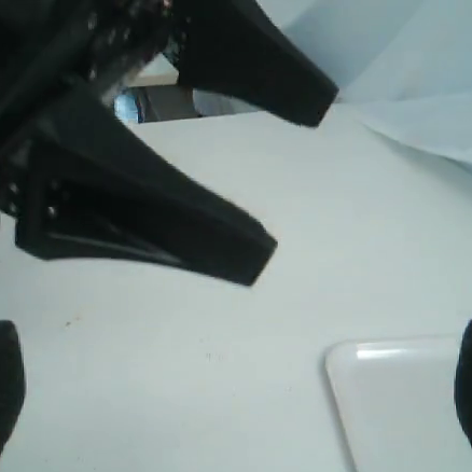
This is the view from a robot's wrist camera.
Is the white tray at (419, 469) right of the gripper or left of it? Right
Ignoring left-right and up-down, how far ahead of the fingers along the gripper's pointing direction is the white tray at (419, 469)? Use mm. About 183 mm
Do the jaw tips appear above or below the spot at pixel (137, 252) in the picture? Below
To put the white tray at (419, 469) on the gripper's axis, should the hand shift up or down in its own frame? Down
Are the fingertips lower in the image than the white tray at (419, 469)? No
